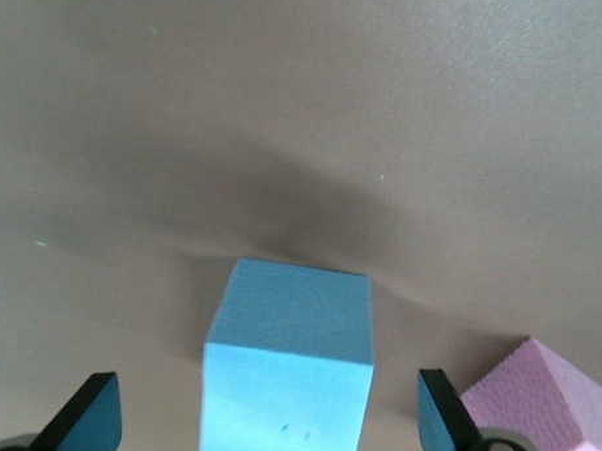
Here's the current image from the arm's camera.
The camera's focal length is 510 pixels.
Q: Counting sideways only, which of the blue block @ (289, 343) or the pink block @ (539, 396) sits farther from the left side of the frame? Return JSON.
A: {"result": "the pink block"}
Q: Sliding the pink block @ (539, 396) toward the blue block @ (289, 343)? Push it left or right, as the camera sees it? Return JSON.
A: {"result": "left"}
